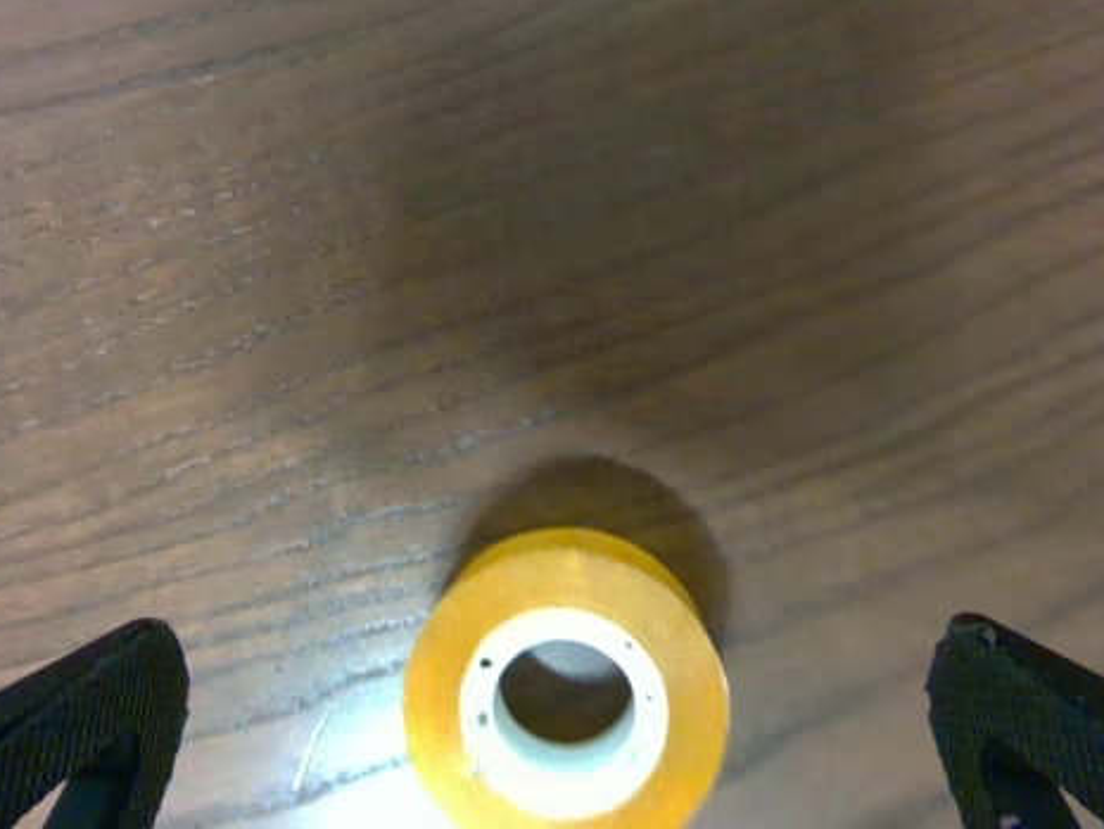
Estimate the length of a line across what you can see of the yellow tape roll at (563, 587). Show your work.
Physical span ≈ 5.3 cm
Edge pixels: (407, 676), (722, 676)
Span in the image = 722 - 407 = 315 px
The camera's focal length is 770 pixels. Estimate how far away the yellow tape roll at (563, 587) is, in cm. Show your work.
Depth = focal length · physical span / span in the image = 770 · 5.3 / 315 = 13.0 cm
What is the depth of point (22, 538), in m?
0.15
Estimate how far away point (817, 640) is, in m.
0.14
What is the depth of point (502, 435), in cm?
14.6
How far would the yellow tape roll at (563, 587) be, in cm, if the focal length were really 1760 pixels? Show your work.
Depth = focal length · physical span / span in the image = 1760 · 5.3 / 315 = 29.6 cm
